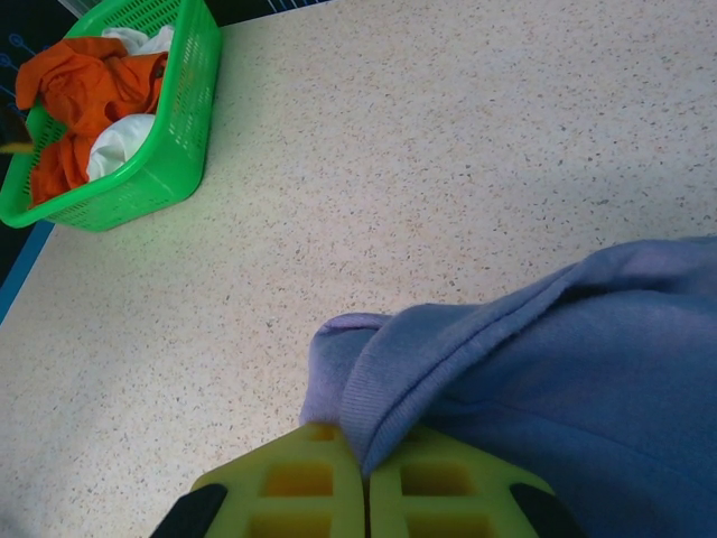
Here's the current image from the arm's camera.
distance camera to the spot at (607, 367): 11.1 cm.
the spot at (618, 420) z-depth: 11.0 cm.
true distance the spot at (277, 239) to the spot at (26, 150): 30.7 cm.
